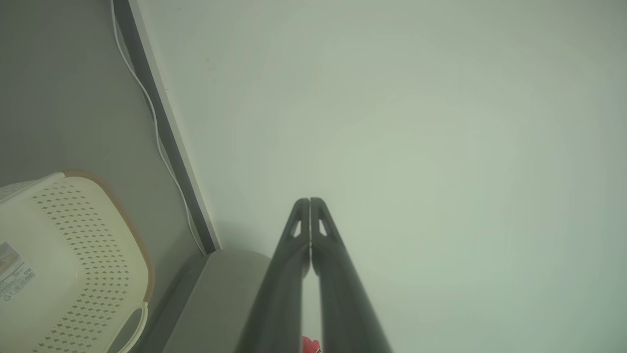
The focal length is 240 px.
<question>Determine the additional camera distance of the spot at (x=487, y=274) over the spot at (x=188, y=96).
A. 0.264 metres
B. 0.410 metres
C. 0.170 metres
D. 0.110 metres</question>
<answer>A</answer>
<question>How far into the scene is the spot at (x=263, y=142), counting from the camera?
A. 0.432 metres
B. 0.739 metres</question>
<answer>B</answer>
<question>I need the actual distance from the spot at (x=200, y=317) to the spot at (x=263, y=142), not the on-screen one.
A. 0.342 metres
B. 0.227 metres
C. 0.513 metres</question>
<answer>C</answer>
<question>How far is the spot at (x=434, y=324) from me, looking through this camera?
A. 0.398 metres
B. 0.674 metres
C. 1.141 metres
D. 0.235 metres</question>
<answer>C</answer>
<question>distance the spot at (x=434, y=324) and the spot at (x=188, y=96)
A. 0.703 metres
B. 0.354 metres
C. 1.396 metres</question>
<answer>C</answer>
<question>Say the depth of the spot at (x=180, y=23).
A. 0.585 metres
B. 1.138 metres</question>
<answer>A</answer>
